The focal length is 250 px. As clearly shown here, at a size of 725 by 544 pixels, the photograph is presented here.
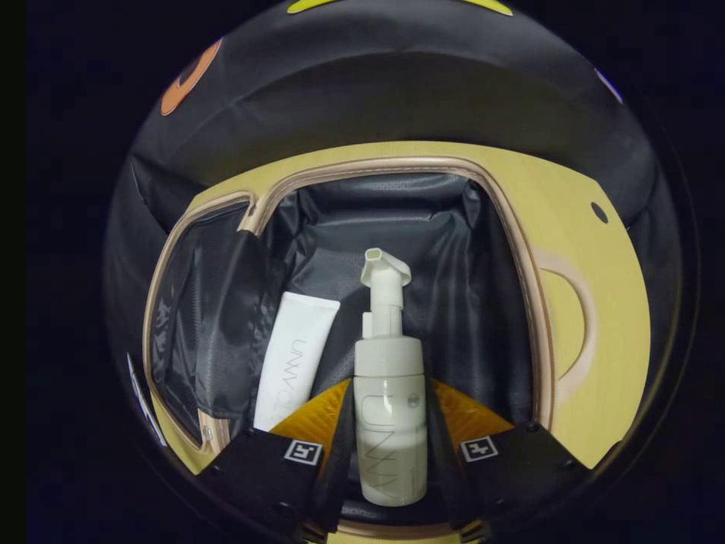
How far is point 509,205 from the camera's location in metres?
0.184

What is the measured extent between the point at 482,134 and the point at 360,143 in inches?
9.09

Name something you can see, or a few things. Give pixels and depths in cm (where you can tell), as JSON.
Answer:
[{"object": "bench", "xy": [609, 317]}, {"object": "open suitcase", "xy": [396, 168], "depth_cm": 23.5}, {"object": "tube", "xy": [295, 360]}]

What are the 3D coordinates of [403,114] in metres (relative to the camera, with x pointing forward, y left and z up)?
(0.324, -0.061, 0.313)

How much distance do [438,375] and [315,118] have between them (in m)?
0.462

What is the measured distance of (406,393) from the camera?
101 millimetres

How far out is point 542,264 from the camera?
0.748 ft

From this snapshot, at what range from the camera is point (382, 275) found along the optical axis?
14.5 cm

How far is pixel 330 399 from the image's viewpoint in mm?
113

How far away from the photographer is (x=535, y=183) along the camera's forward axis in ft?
0.954

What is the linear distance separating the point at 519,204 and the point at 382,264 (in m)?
0.271

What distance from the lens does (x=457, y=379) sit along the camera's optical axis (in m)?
0.174

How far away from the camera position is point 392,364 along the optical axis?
0.110 metres

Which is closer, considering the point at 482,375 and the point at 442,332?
the point at 482,375

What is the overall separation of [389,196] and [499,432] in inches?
10.36

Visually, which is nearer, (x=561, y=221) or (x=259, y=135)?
(x=561, y=221)

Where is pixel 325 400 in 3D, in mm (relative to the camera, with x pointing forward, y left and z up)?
(112, 22, -79)

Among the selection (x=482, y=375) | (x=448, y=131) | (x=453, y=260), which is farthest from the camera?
(x=448, y=131)
